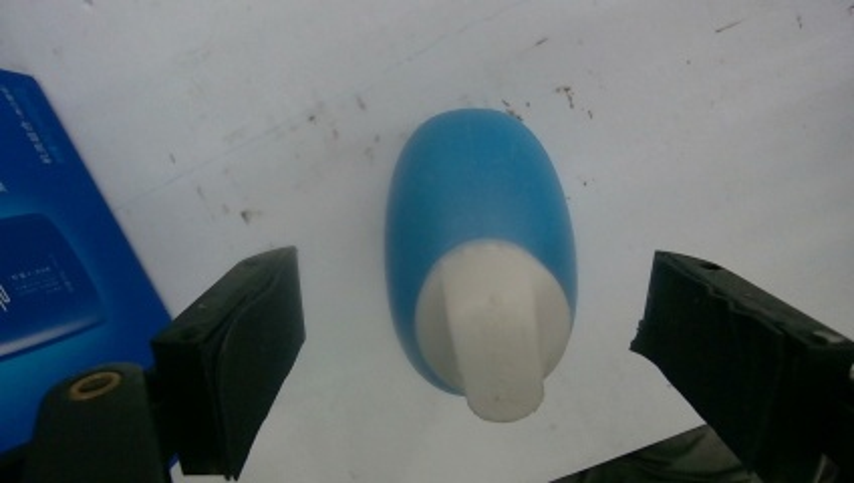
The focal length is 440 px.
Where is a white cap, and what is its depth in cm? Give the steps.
Location: (494, 312)
Opposite edges: (435, 265), (544, 375)
Size in the image = sqrt((544 - 435)^2 + (375 - 265)^2) = 155 px
Actual size ≈ 3.1 cm
Distance = focal length * actual size / size in the image = 440 * 3.1 / 155 = 8.8 cm
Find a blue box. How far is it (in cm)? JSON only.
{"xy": [83, 314], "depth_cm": 23.3}
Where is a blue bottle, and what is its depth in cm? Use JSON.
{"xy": [478, 226], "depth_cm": 10.3}
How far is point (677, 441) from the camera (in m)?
0.30
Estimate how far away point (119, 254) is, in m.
0.27
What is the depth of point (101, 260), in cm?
25.8
